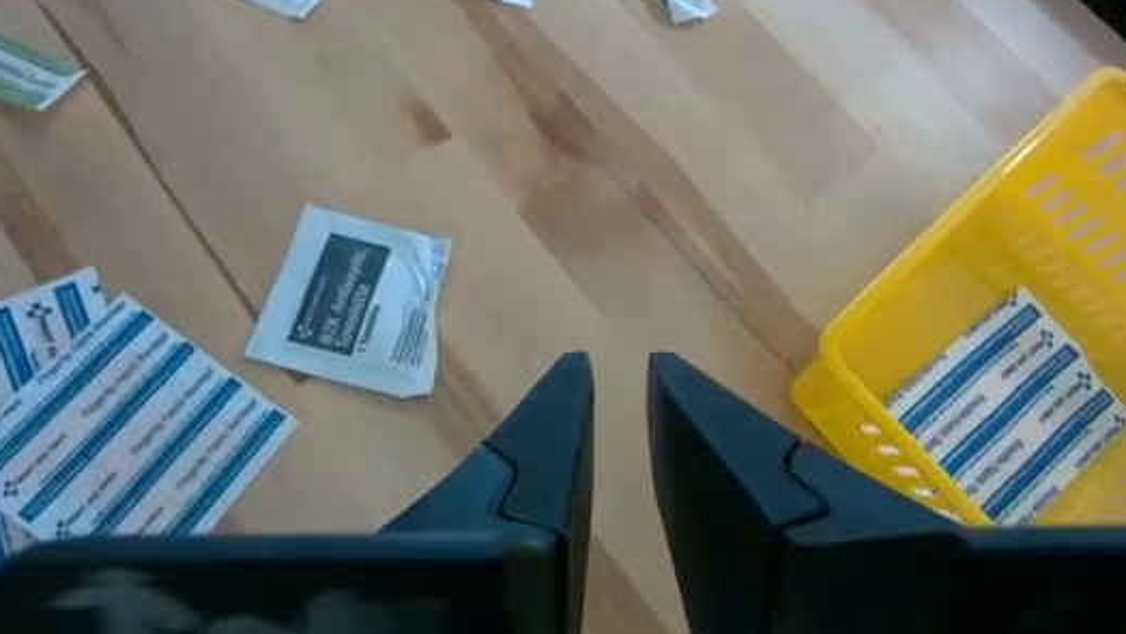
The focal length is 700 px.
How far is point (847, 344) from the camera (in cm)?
23.2
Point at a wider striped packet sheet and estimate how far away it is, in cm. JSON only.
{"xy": [130, 443], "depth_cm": 19.2}
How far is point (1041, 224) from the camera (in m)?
0.26
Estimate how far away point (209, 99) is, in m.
0.23
